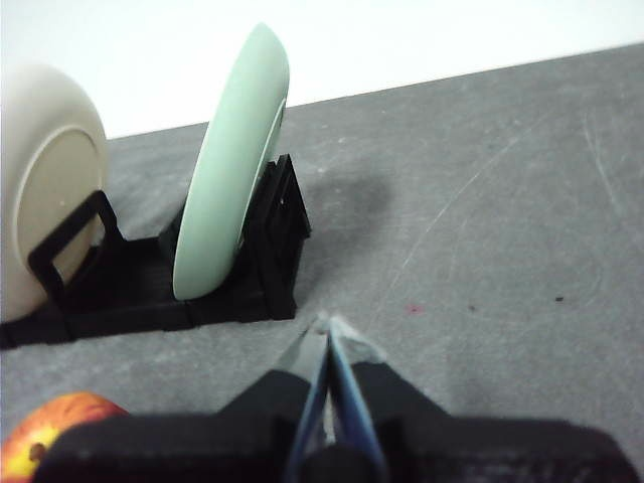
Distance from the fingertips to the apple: 17 centimetres.
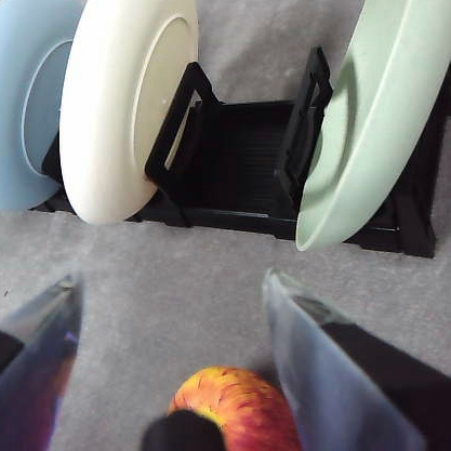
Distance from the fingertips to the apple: 14 centimetres.
